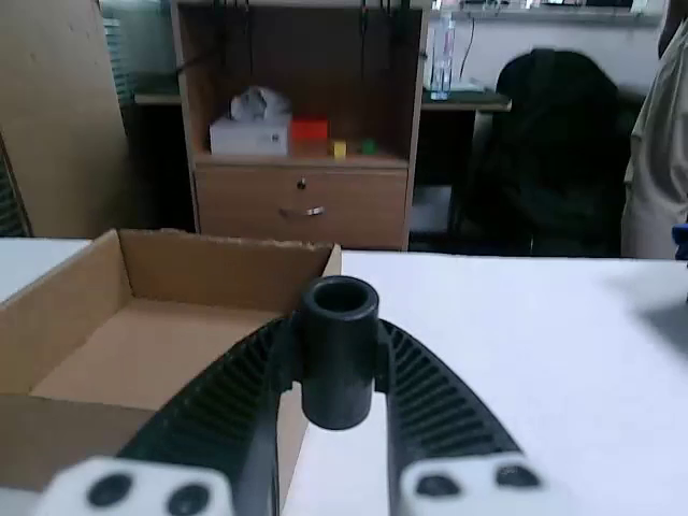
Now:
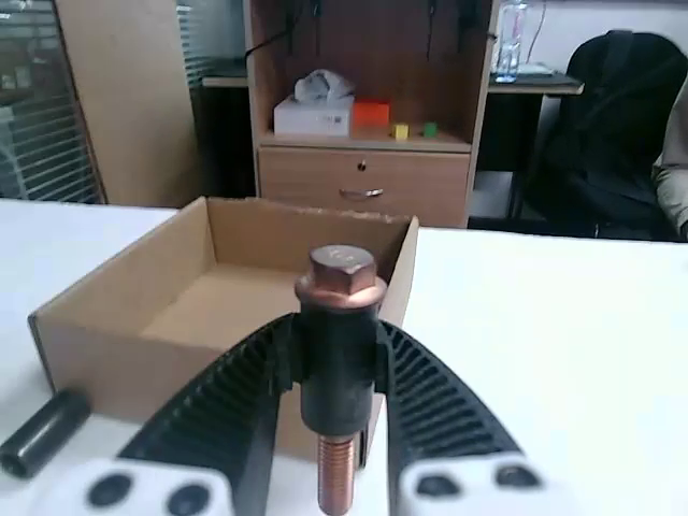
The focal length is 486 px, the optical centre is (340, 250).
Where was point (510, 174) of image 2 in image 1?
[449, 188]
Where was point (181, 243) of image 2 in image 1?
[89, 280]
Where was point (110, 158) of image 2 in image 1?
[30, 182]
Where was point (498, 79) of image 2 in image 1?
[432, 96]
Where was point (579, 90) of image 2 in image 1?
[509, 107]
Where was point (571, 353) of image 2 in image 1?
[498, 376]
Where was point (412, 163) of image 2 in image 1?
[351, 180]
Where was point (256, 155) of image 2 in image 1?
[192, 176]
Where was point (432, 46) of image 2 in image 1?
[367, 65]
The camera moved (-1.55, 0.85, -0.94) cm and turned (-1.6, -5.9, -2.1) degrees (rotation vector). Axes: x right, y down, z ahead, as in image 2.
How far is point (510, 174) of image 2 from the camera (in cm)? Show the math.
Match in image 1: (449, 188)
Lens distortion: small
With the camera's turn undone = (449, 188) rotated by (1.6, 5.9, 2.1) degrees = (506, 177)
Disparity in x = 506 - 510 = -4 px, too small to triangulate
Depth by eye ~ 144.6 cm
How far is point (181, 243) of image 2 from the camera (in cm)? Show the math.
Match in image 1: (89, 280)
Lens distortion: small
With the camera's turn undone = (89, 280) rotated by (1.6, 5.9, 2.1) degrees = (149, 257)
Disparity in x = 149 - 181 = -32 px
Pixels from centre = 149 - 340 = -191 px
Depth = (focal length * move right - pixels from centre * move ahead) / disparity = (486 * (-1.55) - (-191) * (-0.94)) / (-32) = (-753.3 - 179.54) / (-32) = -932.84 / (-32) = 29.2 cm
